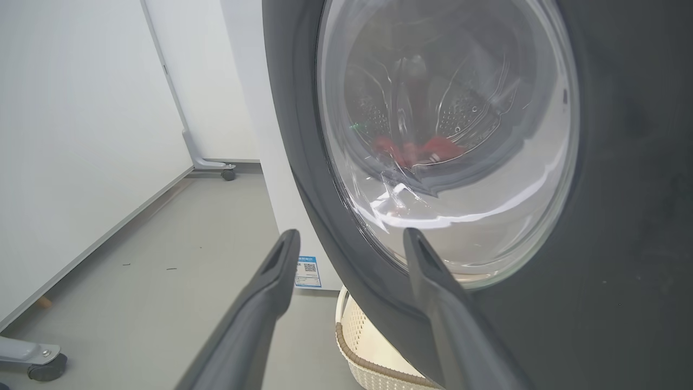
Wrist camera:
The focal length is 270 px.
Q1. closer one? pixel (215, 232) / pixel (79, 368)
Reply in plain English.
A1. I'd say pixel (79, 368).

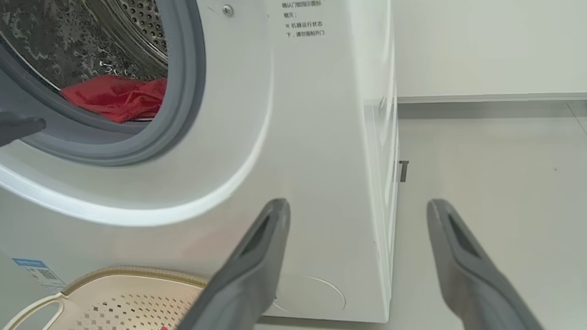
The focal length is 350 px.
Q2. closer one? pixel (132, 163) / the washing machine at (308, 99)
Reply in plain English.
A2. I'd say the washing machine at (308, 99).

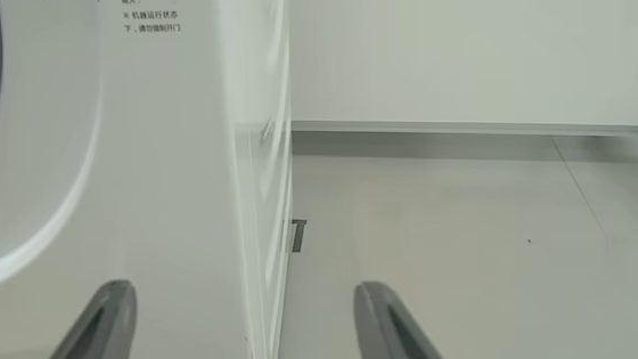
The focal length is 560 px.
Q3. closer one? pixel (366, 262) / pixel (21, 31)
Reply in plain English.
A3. I'd say pixel (21, 31).

